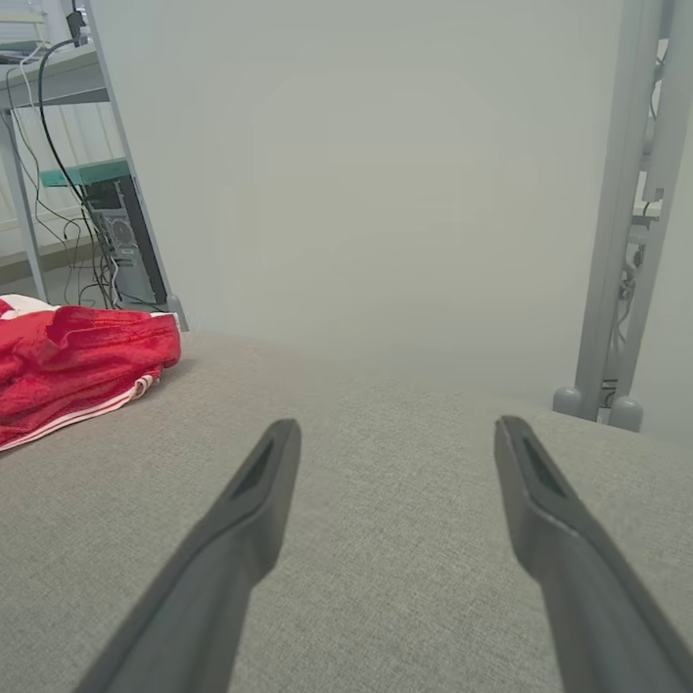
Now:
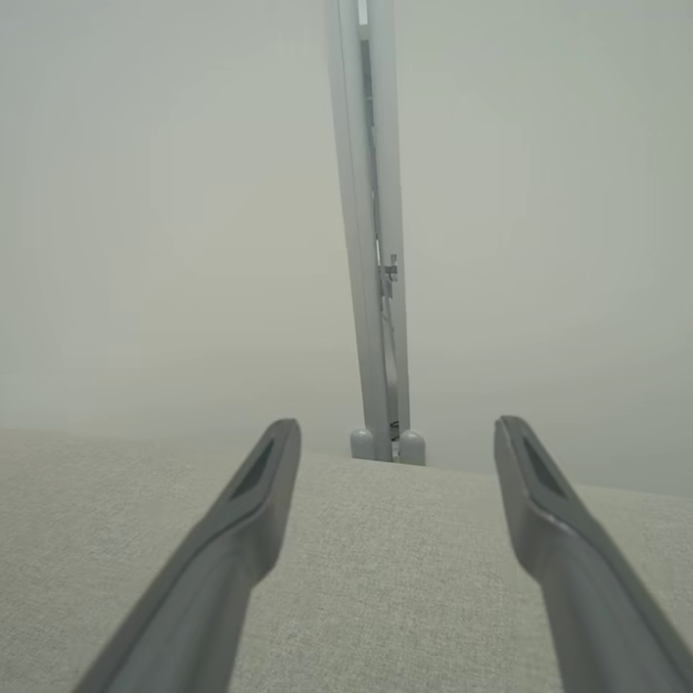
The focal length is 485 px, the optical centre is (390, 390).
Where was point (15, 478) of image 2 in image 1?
[257, 385]
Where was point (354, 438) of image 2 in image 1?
[559, 396]
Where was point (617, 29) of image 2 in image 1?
out of view
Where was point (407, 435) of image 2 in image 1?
[624, 402]
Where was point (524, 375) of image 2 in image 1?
out of view
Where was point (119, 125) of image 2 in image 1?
[365, 32]
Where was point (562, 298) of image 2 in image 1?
out of view
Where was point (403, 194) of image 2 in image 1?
out of view
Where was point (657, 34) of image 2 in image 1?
out of view
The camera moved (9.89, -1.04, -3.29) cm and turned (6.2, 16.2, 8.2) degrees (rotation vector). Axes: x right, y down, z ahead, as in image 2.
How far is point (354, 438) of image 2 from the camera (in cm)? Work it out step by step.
Same point in image 1: (559, 396)
Lens distortion: small
With the camera's turn undone = (559, 396) rotated by (-6.2, -16.2, -8.2) degrees = (419, 434)
Shift in x = 419 - 354 = 65 px
Pixels from centre = 419 - 390 = 29 px
Depth = (focal length * move right - pixels from centre * move ahead) / shift = (485 * 9.89 - 29 * (-3.29)) / 65 = (4796.65 - (-95.41)) / 65 = 4892.06 / 65 = 75.3 cm
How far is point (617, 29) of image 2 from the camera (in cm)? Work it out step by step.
Same point in image 1: out of view, so can't triangulate
Depth by eye ~ 45.6 cm
